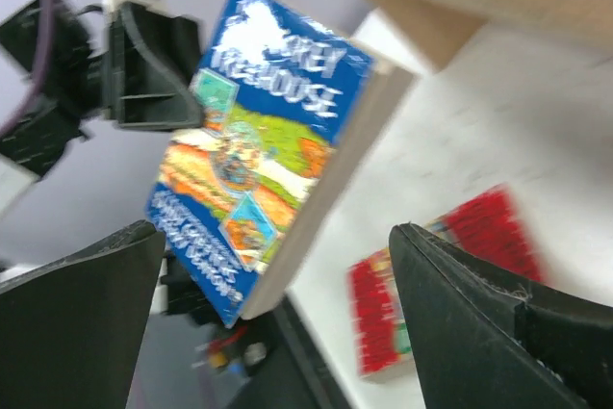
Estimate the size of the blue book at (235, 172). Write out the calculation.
Actual span ≈ 19.3 cm
Endpoints: (189, 273), (308, 17)
Apparent span = √((308 - 189)² + (273 - 17)²) = 282 px
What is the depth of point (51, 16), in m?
0.35
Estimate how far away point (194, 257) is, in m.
0.30
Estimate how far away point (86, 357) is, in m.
0.09
